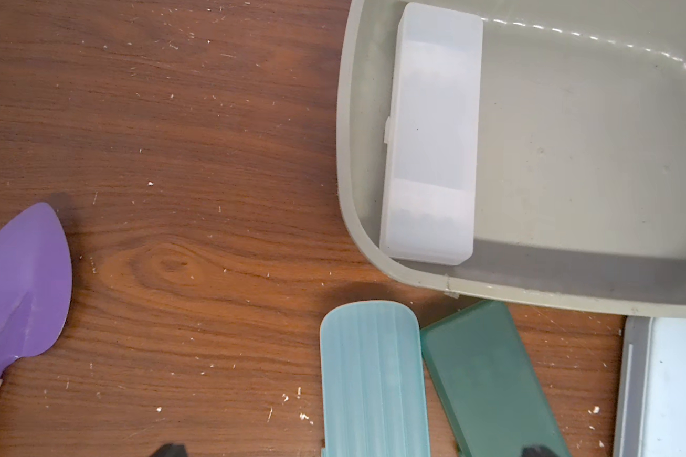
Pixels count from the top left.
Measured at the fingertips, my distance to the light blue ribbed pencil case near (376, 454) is 178mm.
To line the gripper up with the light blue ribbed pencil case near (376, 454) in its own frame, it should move 16mm right and 148mm down.
